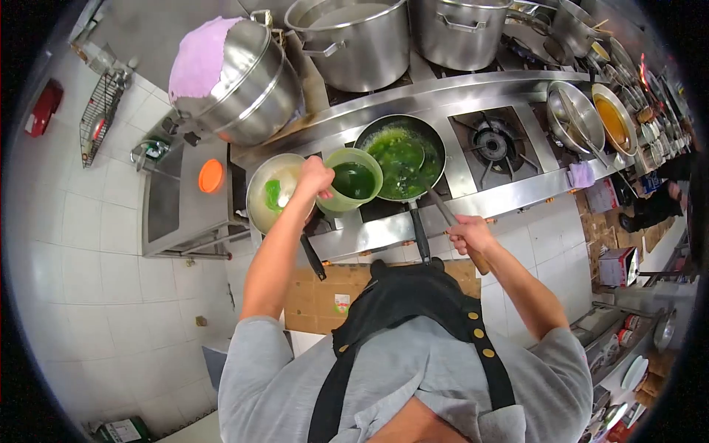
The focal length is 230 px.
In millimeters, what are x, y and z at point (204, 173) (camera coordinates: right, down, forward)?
(-664, -182, 828)

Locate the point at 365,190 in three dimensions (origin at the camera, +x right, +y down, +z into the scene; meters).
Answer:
(0.026, -0.071, 0.650)

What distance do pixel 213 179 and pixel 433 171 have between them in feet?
2.766

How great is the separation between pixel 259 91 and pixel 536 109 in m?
1.039

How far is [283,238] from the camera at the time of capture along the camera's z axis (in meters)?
0.374

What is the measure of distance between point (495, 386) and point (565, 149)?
0.926 m

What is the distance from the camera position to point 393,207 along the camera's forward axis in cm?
72.5

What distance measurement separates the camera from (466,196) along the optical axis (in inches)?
26.72

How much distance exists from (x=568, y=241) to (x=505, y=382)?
1732mm

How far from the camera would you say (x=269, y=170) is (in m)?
0.786

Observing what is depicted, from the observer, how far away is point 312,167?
17.07 inches

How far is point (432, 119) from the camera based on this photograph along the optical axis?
2.451 ft

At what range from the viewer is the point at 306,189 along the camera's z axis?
0.410 meters

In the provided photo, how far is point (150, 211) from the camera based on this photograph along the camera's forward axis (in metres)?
0.920

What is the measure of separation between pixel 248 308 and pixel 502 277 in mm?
459

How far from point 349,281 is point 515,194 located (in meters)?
1.141

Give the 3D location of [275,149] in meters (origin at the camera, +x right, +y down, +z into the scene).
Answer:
(-0.343, -0.280, 0.906)

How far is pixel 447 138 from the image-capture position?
72.1 cm
